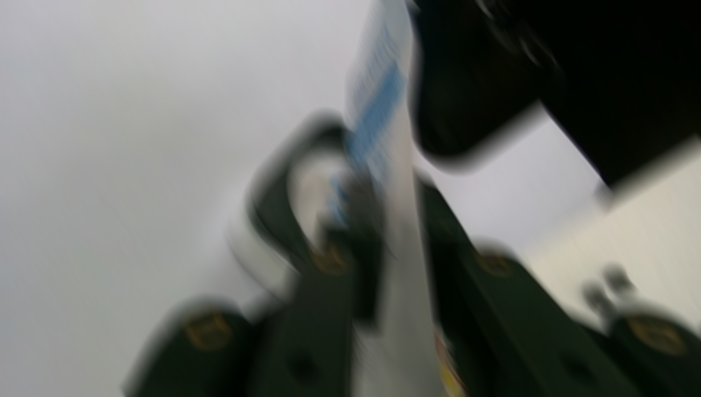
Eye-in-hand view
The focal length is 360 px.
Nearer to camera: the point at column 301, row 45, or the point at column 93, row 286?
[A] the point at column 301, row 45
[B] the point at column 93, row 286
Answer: [B]
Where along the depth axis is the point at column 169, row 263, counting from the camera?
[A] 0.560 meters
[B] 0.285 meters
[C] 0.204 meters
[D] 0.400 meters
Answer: [C]
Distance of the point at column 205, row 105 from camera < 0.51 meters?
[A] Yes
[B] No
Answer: [A]
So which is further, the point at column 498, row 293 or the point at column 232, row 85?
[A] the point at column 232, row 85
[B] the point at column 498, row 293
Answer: [A]
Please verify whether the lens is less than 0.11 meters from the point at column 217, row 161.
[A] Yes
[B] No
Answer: [B]
